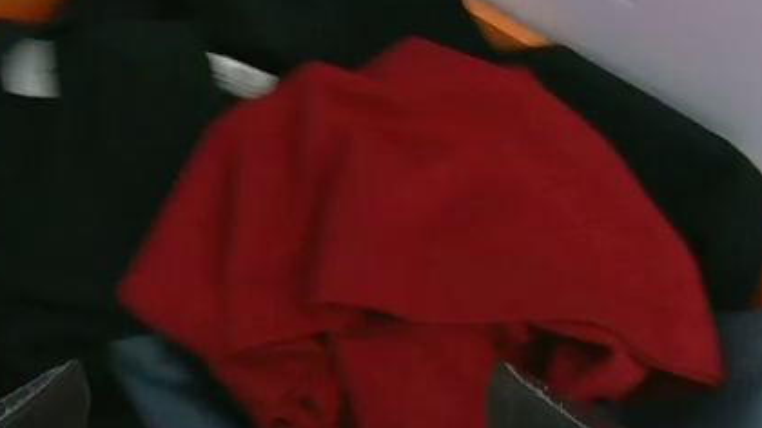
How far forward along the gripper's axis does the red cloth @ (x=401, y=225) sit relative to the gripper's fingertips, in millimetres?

93 mm

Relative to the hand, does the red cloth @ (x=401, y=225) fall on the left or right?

right

